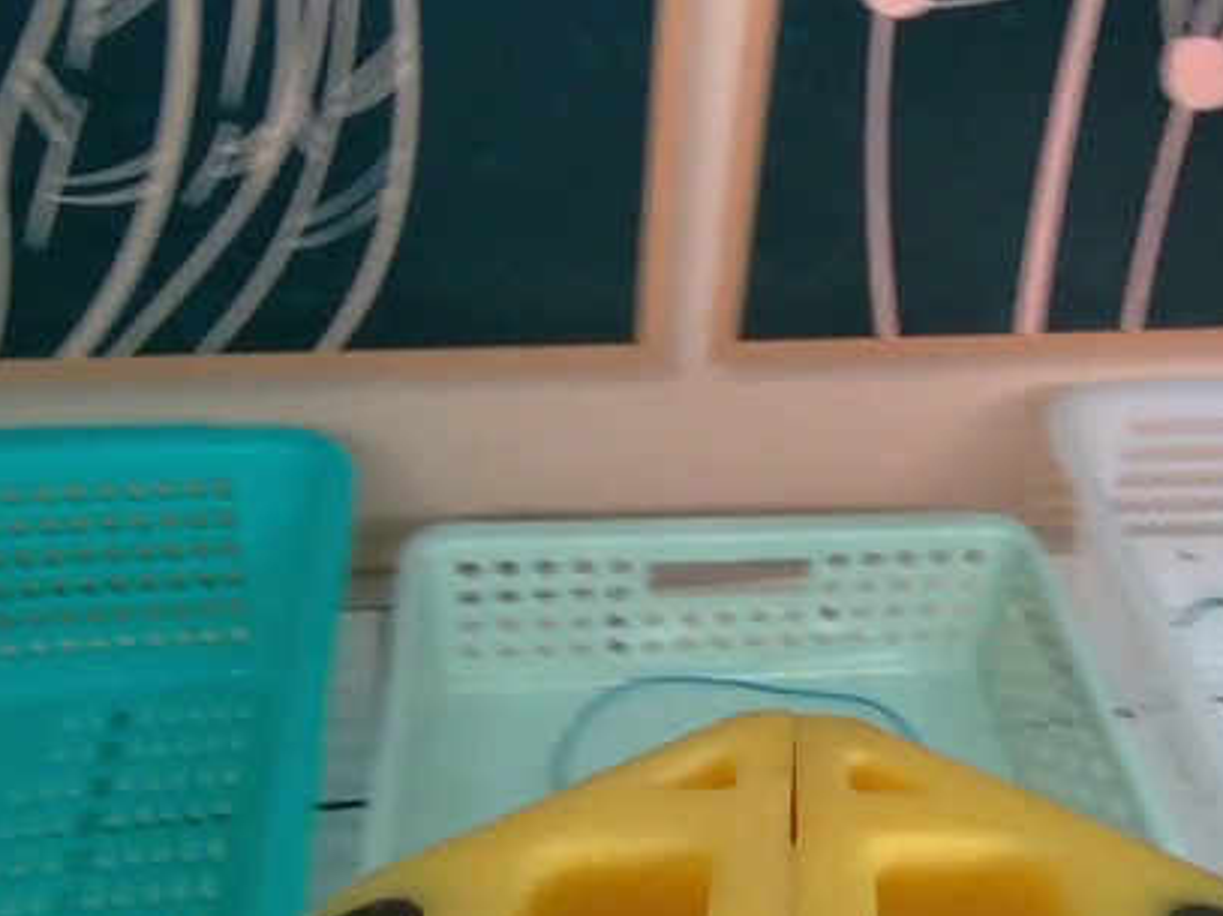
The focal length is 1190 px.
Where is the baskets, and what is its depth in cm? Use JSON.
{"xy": [725, 548], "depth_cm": 47.9}
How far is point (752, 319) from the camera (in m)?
0.53
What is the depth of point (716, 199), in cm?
49.3
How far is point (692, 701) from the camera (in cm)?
50.4
